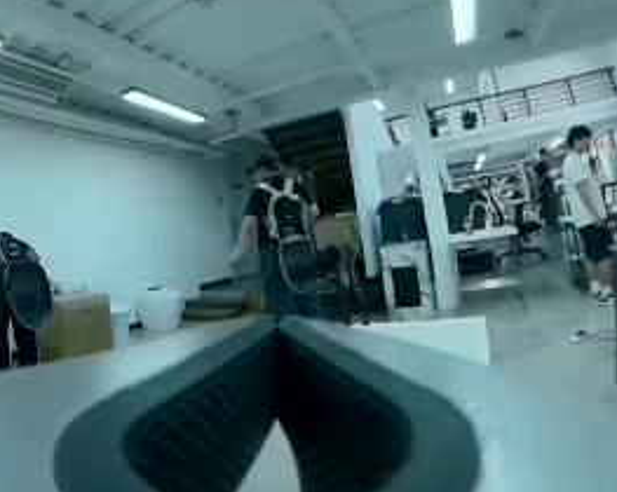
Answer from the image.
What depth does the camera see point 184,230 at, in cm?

543.3

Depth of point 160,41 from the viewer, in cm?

266.5

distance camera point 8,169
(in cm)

299.8

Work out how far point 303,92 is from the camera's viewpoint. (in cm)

435.7

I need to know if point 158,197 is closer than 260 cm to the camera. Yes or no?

no

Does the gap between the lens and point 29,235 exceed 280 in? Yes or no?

no

